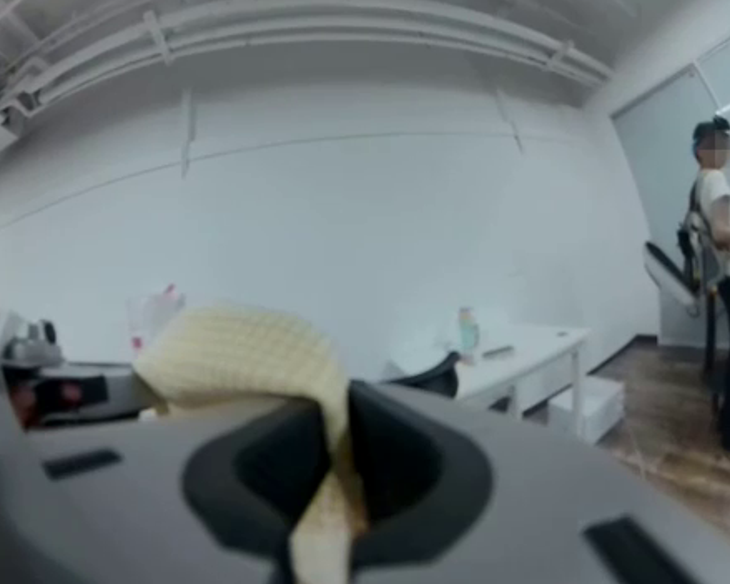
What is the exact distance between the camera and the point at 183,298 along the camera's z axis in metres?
1.209

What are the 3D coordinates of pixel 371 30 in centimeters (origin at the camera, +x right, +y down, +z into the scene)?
(7.6, -158.5, 105.5)

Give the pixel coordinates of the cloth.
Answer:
[250, 346]

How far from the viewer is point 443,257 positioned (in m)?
1.499

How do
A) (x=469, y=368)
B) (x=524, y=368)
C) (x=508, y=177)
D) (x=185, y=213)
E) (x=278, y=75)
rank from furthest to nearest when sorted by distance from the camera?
(x=508, y=177)
(x=278, y=75)
(x=185, y=213)
(x=469, y=368)
(x=524, y=368)

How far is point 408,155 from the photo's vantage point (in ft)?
4.756

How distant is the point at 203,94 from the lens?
3.935ft

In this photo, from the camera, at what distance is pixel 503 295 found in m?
1.588

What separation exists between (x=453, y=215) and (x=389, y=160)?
0.531 m

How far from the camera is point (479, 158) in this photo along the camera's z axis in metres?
1.556

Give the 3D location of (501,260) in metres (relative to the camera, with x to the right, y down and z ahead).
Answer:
(0.923, -0.196, 1.584)

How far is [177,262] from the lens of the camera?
119.5cm

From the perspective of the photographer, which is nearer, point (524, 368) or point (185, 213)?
point (524, 368)

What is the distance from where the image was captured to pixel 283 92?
1312 millimetres

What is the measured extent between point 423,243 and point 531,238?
888 millimetres

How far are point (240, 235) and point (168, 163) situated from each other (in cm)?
70.1

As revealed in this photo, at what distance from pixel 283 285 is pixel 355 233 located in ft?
1.627

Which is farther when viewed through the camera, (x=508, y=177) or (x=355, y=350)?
(x=508, y=177)
